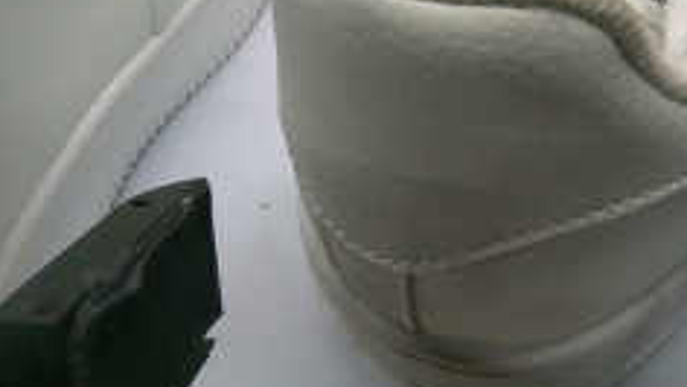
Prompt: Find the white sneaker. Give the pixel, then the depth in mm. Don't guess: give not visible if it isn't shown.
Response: (510, 114), 71 mm

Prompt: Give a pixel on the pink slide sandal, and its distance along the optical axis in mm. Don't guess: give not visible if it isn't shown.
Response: not visible

